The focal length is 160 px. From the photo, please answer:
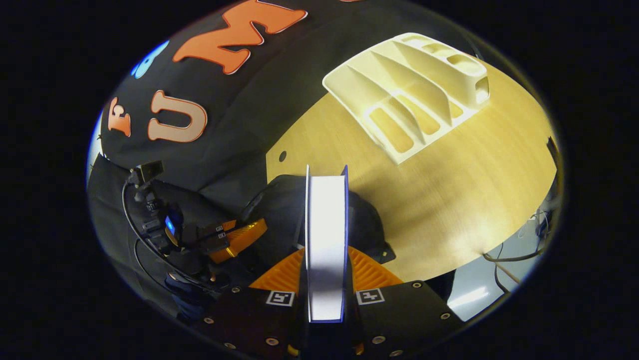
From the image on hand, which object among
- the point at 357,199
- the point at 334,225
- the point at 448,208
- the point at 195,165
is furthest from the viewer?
the point at 195,165

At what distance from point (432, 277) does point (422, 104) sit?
1.440ft

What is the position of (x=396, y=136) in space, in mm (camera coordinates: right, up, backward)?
(179, 130, -338)

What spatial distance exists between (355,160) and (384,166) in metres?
0.091

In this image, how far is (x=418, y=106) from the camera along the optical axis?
300 millimetres

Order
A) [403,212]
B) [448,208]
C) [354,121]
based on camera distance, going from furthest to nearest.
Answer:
[354,121]
[403,212]
[448,208]

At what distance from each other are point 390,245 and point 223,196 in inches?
37.89

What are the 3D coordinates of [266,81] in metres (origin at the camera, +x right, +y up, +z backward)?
(-0.189, 0.408, -0.430)

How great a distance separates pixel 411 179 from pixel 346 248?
25.6cm

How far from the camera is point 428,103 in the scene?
0.278 metres

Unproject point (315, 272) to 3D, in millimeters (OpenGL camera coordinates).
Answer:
(-4, -80, -112)

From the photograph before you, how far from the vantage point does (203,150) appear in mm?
613

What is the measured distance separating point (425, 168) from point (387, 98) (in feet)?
0.833

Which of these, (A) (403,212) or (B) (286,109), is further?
(B) (286,109)

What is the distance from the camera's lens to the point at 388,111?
362 mm

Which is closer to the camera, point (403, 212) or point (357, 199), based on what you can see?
point (403, 212)

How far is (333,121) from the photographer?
52.0 cm

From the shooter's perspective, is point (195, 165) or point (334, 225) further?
point (195, 165)

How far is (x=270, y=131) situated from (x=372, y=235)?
2.129ft

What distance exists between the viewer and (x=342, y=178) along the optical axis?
12.8 centimetres

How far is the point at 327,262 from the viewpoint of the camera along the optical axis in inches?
4.49

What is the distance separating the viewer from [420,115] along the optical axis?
29.6 cm

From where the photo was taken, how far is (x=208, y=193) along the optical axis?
845 millimetres
